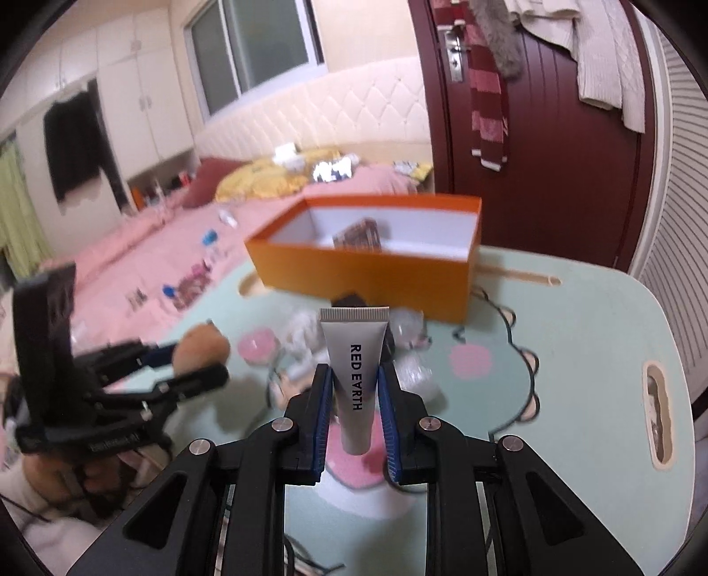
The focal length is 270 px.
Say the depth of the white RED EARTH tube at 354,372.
11.1 cm
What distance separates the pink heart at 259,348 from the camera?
25.0 cm
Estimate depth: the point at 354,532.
11.8 cm
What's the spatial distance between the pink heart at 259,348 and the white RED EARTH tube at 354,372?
16.6 cm
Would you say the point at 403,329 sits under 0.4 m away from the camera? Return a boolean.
true
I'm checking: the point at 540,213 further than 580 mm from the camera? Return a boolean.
true
